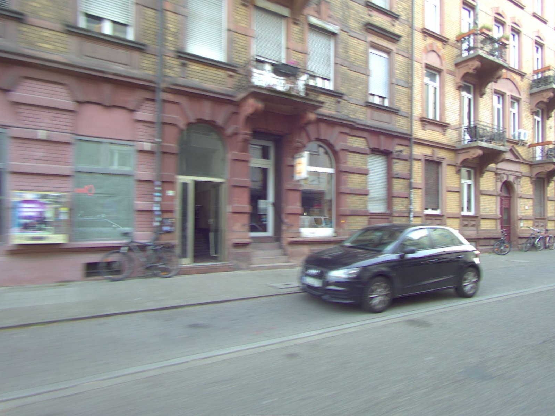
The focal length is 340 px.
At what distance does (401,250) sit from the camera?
595cm

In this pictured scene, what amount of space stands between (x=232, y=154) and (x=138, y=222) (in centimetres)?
294

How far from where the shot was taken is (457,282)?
22.4 ft

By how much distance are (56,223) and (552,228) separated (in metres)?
23.7

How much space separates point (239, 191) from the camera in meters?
9.37

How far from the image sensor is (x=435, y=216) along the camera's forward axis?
14.2 meters

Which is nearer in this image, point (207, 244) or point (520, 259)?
point (207, 244)

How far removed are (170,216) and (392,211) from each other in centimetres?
814

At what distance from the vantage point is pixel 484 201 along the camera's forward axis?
1600 centimetres

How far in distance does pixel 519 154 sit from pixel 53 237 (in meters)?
19.9

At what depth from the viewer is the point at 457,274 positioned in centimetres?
677

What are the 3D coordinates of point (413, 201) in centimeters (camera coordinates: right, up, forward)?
(529, 26, 1338)

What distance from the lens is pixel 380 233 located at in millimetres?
7667

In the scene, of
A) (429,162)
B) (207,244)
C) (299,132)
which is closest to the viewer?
(299,132)

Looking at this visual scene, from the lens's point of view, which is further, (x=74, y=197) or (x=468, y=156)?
(x=468, y=156)

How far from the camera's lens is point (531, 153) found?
1847 cm

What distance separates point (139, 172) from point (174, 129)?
1.33 metres

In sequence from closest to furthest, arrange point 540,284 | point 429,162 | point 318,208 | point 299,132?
point 540,284 < point 299,132 < point 318,208 < point 429,162

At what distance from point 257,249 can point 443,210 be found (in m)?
8.83

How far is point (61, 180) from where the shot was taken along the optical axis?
723 centimetres

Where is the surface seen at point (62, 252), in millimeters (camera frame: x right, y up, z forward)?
(-4614, -922, 7240)

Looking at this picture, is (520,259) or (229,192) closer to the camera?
(229,192)

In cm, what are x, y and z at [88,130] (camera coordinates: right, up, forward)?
(-423, 167, 759)
